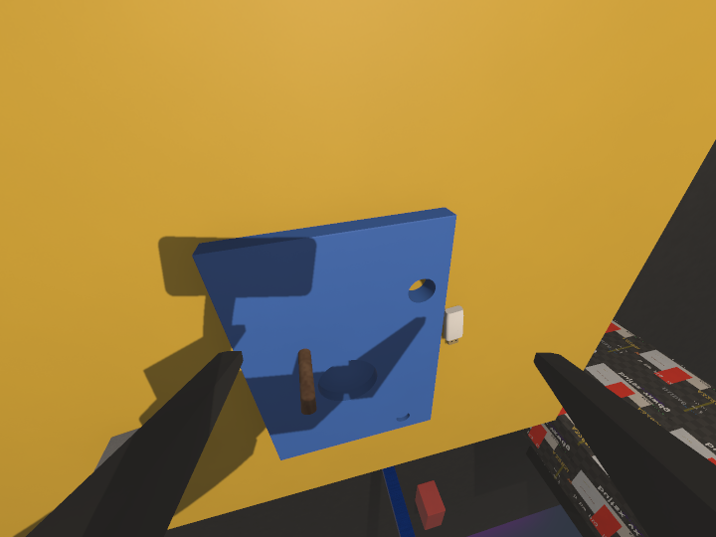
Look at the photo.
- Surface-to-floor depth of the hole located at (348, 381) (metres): 0.007
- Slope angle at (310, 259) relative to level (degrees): 0
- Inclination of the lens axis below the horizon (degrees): 57
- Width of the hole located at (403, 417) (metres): 0.012
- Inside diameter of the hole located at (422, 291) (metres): 0.017
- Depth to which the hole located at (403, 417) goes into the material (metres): 0.003
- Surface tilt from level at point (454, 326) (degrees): 0
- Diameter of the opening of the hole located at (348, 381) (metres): 0.041
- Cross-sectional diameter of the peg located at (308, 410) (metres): 0.008
